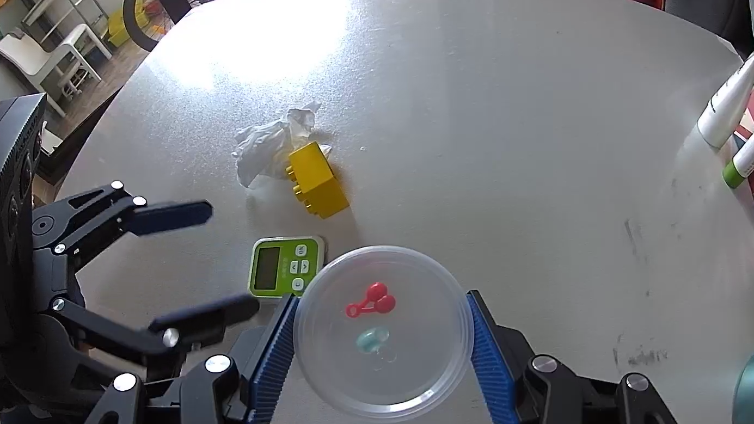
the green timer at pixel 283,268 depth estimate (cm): 18.5
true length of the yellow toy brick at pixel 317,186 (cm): 4.3
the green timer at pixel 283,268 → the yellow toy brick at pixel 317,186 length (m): 0.051
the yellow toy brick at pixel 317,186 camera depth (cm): 17.5
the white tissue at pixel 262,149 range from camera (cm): 19.7
